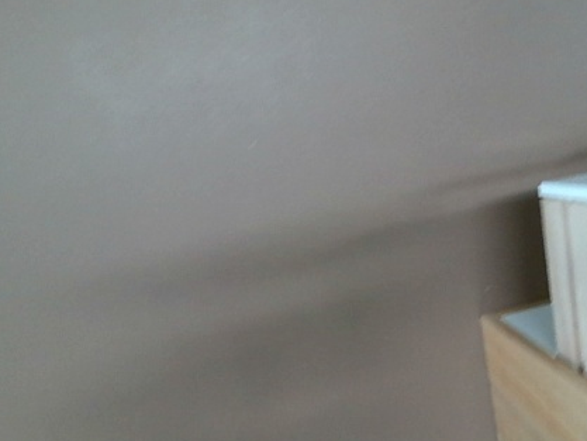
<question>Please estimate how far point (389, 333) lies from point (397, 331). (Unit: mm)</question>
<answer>About 8 mm.</answer>
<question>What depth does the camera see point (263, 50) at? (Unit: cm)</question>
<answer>About 45.6 cm.</answer>
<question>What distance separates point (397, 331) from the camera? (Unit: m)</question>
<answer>About 0.501 m.</answer>
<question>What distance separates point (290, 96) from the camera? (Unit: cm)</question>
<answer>About 46.3 cm.</answer>
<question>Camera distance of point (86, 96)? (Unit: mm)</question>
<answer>About 448 mm.</answer>
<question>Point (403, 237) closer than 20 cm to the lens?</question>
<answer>No.</answer>
